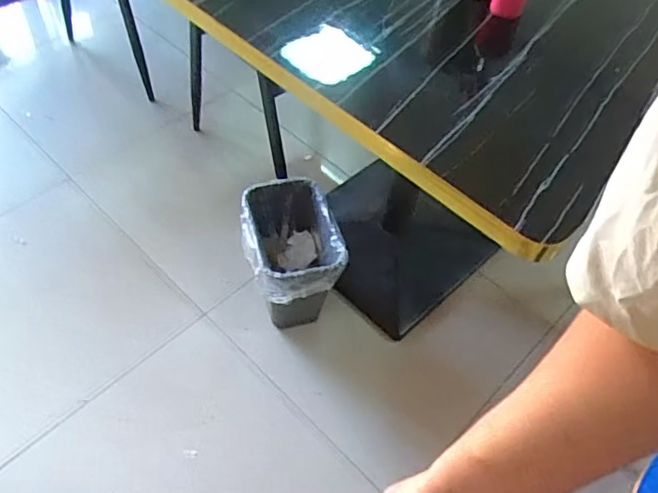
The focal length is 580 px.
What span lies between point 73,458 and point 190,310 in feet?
1.264

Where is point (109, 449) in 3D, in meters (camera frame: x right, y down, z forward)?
(-0.434, 0.403, 1.123)

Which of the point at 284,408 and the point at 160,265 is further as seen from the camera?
the point at 160,265

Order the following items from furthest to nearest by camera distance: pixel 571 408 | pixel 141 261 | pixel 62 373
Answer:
pixel 141 261 > pixel 62 373 > pixel 571 408

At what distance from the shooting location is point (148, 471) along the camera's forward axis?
111.1 cm

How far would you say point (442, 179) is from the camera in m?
0.696

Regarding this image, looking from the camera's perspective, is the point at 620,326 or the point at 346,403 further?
the point at 346,403

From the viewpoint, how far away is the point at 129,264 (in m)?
1.363

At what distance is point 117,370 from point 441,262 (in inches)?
32.79

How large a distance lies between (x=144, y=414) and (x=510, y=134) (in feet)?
2.914

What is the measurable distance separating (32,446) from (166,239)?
1.821ft

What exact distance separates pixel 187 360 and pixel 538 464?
0.945m

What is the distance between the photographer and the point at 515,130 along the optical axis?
0.778 metres

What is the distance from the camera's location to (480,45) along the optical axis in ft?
3.134

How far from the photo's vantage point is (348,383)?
51.64 inches

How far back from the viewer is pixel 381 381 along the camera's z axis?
1.332 meters

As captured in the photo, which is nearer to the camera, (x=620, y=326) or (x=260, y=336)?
(x=620, y=326)

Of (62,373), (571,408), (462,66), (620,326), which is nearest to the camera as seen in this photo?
(620,326)

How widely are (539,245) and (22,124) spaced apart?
4.681ft

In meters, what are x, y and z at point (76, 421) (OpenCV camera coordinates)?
(-0.513, 0.356, 1.148)

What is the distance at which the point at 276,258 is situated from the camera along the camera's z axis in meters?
1.311

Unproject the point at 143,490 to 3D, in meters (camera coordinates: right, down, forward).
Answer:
(-0.353, 0.466, 1.086)

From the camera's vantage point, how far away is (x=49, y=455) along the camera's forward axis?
1.093m
